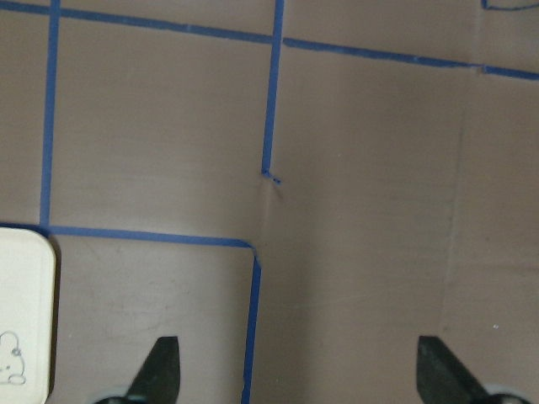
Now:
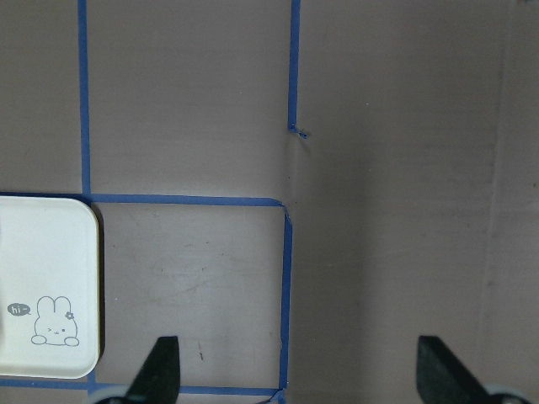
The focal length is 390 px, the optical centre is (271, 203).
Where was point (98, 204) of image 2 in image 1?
[56, 236]
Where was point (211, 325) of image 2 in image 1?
hidden
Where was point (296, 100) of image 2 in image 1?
[272, 144]
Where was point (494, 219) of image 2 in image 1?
[451, 269]
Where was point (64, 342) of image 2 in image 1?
[8, 381]
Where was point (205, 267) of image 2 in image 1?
[169, 306]
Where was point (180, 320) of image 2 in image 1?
[138, 359]
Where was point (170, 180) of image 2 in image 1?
[137, 215]
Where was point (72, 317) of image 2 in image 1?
[18, 354]
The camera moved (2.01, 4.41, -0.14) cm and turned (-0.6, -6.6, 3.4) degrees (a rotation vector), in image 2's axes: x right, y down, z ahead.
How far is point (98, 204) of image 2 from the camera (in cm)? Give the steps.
In image 1: (56, 236)
Lens distortion: small
With the camera's turn undone = (56, 236) rotated by (0.6, 6.6, -3.4) degrees = (113, 241)
Shift in y = 241 - 204 = 37 px
Pixels from centre = 241 - 203 = 38 px
Depth = (focal length * move down - pixels from centre * move ahead) / shift = (390 * 4.41 - 38 * (-0.14)) / 37 = (1719.9 - (-5.32)) / 37 = 1725.22 / 37 = 46.6 cm
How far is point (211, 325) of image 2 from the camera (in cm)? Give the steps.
In image 1: hidden, so can't triangulate
Estimated depth: about 48.1 cm
